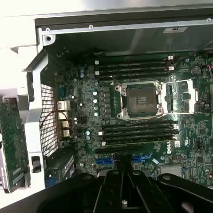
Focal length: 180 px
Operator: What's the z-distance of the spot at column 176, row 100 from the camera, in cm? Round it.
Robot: 35 cm
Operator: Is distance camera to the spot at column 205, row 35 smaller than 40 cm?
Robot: Yes
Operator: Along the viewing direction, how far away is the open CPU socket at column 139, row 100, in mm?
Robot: 348 mm
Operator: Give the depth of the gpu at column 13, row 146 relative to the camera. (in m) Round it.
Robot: 0.32 m
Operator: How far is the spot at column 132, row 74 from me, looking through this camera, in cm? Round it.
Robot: 35 cm
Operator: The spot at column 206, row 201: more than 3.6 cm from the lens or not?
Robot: Yes
